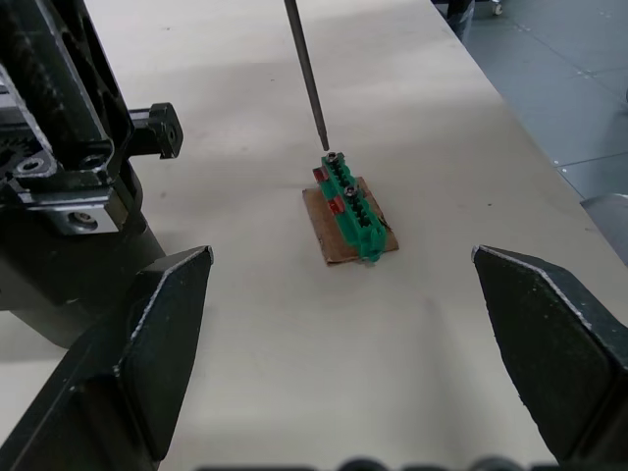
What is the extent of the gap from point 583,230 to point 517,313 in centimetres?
9.0

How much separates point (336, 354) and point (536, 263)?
0.064 m

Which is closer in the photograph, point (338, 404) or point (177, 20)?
point (338, 404)

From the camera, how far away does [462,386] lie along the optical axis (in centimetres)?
11.0

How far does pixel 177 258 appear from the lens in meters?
0.086

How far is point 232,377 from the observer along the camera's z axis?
0.116 meters

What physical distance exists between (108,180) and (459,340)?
4.24 inches

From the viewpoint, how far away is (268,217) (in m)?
0.160

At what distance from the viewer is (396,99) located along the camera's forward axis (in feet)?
0.696

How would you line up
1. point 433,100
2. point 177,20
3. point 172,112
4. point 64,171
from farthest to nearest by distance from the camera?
point 177,20 → point 433,100 → point 172,112 → point 64,171

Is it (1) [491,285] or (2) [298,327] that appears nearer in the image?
(1) [491,285]

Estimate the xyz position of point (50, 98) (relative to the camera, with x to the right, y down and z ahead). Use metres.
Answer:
(-0.055, -0.028, 0.080)

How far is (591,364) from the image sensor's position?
6.1 cm

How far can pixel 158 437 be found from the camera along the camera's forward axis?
67 mm

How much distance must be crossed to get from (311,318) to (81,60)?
0.093m

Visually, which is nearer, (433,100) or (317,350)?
(317,350)

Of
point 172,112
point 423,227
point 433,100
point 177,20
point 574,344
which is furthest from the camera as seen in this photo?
point 177,20

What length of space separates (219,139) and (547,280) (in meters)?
0.163

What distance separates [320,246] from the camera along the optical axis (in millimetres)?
148

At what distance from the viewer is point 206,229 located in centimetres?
15.7

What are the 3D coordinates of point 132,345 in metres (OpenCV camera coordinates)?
(-0.028, 0.018, 0.060)

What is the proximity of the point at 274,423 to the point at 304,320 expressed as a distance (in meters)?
0.033

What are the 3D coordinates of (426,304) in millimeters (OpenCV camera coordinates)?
(38, 24, 128)
